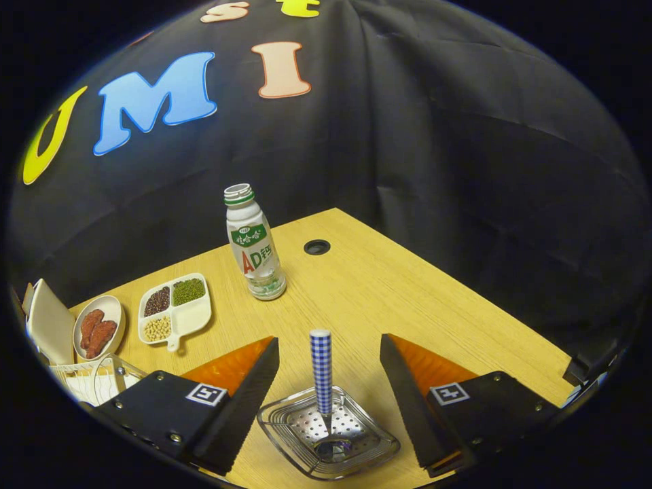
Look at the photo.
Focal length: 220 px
The surface at 214,353 has a depth from the camera of 24.7 cm.
The spoon at 321,373 has a depth from the camera of 10.3 cm.
Measured in 3D, the distance from the surface at 418,136 to the green label at 253,244 is 63.2 cm.
The scene depth at the light wooden table at 369,298 is 33.1 cm.
From where the picture was taken, the green label at 253,244 is about 27.7 cm away.
Straight-line distance, the light wooden table at 369,298 to the spoon at 321,373: 23.9 cm.
Depth comparison of the surface at 152,331 and the surface at 249,363: the farther is the surface at 152,331.
The camera's distance to the surface at 480,201 comes out to 53.6 cm.
